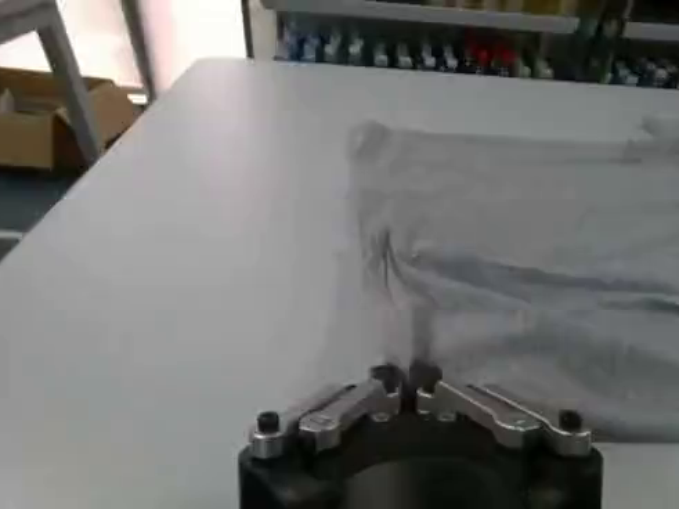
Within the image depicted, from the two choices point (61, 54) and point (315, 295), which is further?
point (61, 54)

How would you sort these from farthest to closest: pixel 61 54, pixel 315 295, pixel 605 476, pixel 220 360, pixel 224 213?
1. pixel 61 54
2. pixel 224 213
3. pixel 315 295
4. pixel 220 360
5. pixel 605 476

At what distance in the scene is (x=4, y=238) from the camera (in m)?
1.410

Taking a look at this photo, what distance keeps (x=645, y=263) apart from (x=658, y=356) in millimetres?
102

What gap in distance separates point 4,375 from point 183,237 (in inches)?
5.15

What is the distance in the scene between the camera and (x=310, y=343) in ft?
0.860

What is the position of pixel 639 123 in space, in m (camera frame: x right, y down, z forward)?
(0.362, -0.158, 0.520)

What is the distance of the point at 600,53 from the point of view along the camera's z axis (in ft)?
3.880

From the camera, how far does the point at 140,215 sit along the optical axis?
0.354 m

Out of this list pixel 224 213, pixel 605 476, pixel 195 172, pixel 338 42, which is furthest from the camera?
pixel 338 42

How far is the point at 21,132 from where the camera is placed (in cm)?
172.3

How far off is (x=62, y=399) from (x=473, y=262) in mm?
246

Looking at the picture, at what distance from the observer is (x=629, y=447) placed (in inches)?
8.36

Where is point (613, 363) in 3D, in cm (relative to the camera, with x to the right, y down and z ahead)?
(15.3, 6.1, 24.1)

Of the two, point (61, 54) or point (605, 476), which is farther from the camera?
point (61, 54)

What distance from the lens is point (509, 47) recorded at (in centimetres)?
137.6

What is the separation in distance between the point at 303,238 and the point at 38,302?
166mm

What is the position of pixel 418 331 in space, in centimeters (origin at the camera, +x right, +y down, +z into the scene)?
(4.5, 4.4, 25.8)

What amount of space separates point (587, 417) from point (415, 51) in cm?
139.1

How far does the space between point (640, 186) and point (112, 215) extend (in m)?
0.458

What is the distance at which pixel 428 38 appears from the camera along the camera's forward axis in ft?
4.833

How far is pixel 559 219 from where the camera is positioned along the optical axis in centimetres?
36.0

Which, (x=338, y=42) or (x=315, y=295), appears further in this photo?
(x=338, y=42)
